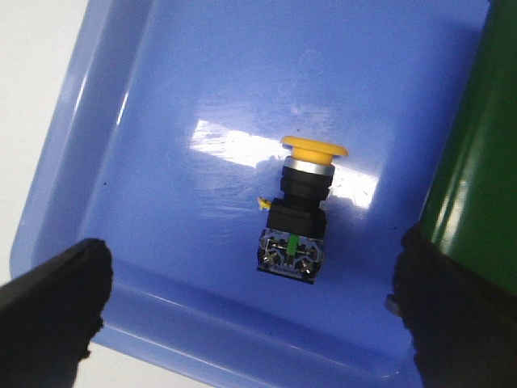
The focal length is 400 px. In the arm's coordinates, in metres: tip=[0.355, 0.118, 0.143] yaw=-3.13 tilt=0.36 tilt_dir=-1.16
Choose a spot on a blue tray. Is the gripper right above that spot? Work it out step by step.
Blue tray: pixel (183, 93)
Going straight down, the gripper lands at: (278, 238)
Error right in the picture ≈ -0.060 m
Error up in the picture ≈ 0.077 m
Picture right, in the arm's axes = (cos(yaw), sin(yaw)) = (cos(-3.13), sin(-3.13)) = (-1.000, -0.012)
Picture up, in the arm's axes = (-sin(yaw), cos(yaw)) = (0.012, -1.000)
Move = error right · picture right + error up · picture up = -0.060 · (-1.000, -0.012) + 0.077 · (0.012, -1.000) = (0.061, -0.076) m
Target = tip + move = (0.355, 0.118) + (0.061, -0.076) = (0.416, 0.042) m
Length of the move = √(0.061² + (-0.076)²) = 0.097 m
Lined up (within 0.02 m)? 0.097 ≥ 0.02, so no
